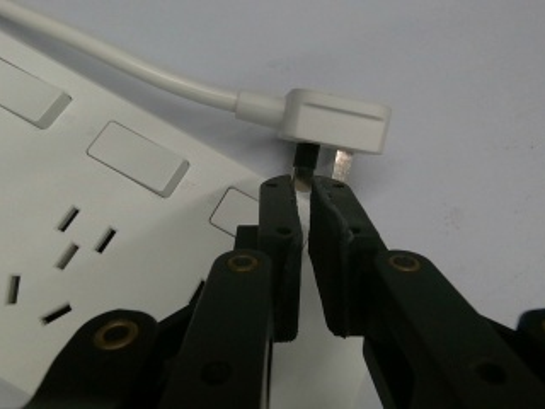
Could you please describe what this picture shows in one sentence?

A black gripper is at the prongs of a white plug with a cable, beside a white power strip on a pale surface.

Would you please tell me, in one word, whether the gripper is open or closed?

Closed

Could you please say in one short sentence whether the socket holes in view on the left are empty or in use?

The socket holes on the left are empty.

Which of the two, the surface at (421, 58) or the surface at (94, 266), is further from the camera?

It would be the surface at (421, 58).

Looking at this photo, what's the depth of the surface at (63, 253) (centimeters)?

Looks like 10.7 cm.

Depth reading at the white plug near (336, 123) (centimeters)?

The white plug near (336, 123) sits about 12.2 cm away.

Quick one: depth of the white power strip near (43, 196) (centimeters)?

The depth is 11.0 cm.

